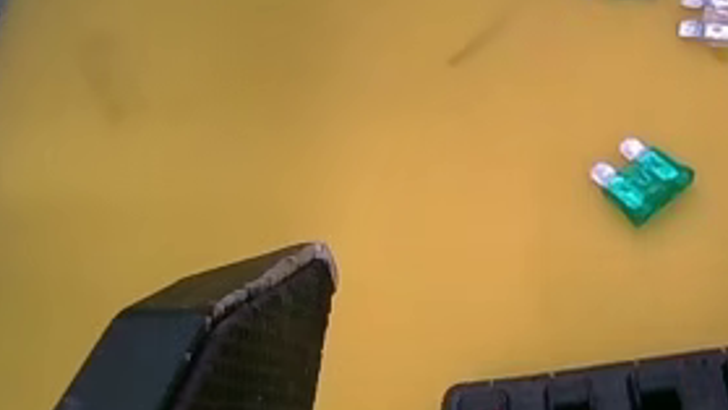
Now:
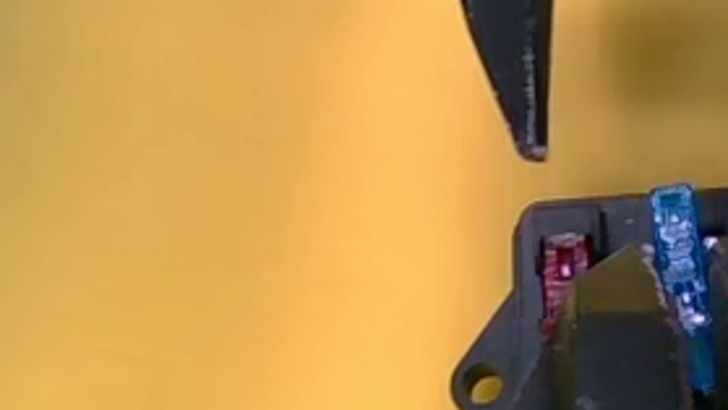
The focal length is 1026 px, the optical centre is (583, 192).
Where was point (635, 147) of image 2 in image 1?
[517, 338]
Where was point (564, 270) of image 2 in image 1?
out of view
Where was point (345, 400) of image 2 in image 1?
out of view
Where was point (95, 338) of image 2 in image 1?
out of view
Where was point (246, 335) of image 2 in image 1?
out of view
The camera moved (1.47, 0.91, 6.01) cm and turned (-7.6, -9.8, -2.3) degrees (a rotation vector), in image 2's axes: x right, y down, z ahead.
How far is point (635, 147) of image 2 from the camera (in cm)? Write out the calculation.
In image 1: (517, 338)
Lens distortion: small
With the camera's turn undone = (517, 338) rotated by (7.6, 9.8, 2.3) degrees = (690, 202)
Disparity in x = 690 - 635 = 55 px
Pixels from centre = 690 - 583 = 107 px
Depth = (focal length * move right - pixels from centre * move ahead) / disparity = (1026 * 1.47 - 107 * 6.01) / 55 = (1508.22 - 643.07) / 55 = 865.15 / 55 = 15.7 cm
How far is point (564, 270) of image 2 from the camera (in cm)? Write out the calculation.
In image 1: out of view, so can't triangulate
Depth: about 13.3 cm
